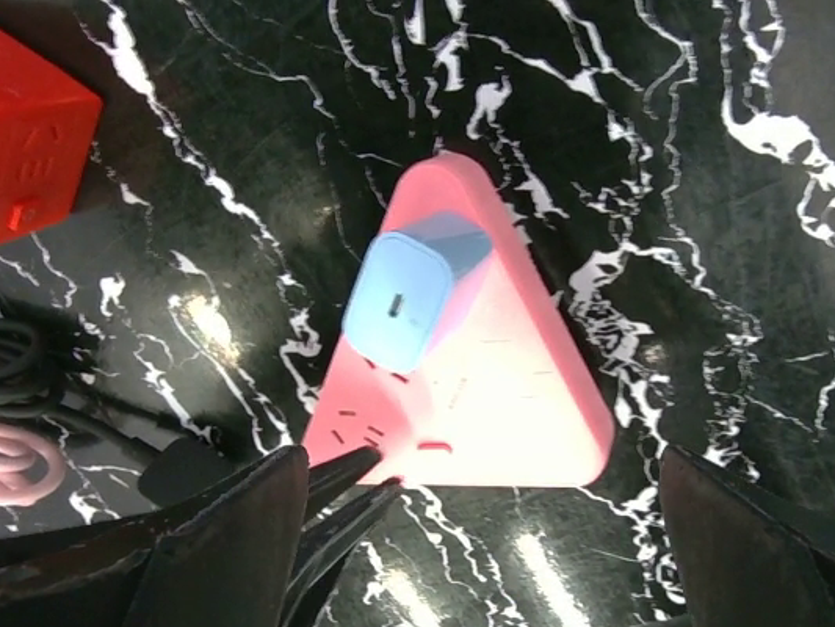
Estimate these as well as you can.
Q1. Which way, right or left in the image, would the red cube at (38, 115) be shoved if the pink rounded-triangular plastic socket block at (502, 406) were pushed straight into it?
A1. Left.

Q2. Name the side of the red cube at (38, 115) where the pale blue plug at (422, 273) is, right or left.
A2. Right.

